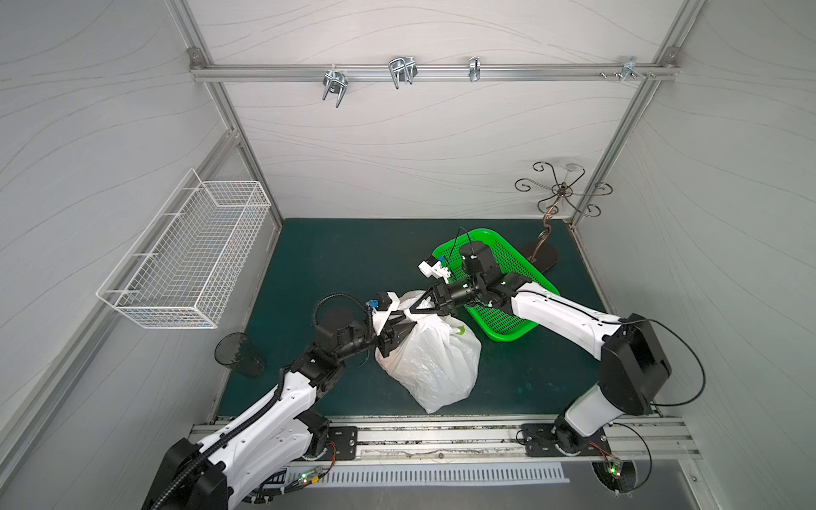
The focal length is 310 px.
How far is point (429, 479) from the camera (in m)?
0.710
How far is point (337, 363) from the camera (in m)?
0.613
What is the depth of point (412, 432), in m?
0.771
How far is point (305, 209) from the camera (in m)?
1.227
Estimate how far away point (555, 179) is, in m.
0.909
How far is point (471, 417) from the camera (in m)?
0.816
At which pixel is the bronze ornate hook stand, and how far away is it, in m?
(540, 254), 1.072 m
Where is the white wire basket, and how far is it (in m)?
(181, 271), 0.692 m
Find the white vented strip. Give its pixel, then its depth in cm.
(559, 474), 71.5 cm
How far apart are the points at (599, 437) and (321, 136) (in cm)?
113.5
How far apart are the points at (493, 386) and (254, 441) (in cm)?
59.5
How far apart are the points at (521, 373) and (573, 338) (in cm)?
39.3
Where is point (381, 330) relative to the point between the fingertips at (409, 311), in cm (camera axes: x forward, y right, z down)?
-6.5, -5.6, 2.8
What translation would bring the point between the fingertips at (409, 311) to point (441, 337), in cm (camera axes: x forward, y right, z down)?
-3.3, 7.4, 5.1
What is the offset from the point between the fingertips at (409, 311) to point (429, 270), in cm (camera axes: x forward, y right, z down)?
2.4, 4.8, -9.3
